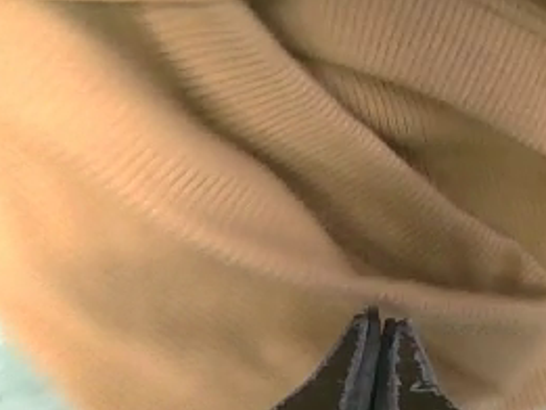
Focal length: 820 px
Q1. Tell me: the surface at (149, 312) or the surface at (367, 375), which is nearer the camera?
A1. surface at (367, 375)

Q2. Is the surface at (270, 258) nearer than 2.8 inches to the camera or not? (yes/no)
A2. no

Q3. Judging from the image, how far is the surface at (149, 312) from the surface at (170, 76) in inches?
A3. 2

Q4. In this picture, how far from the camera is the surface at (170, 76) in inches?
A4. 6

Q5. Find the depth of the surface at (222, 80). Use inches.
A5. 6

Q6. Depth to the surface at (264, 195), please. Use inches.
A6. 6

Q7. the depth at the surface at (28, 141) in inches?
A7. 6

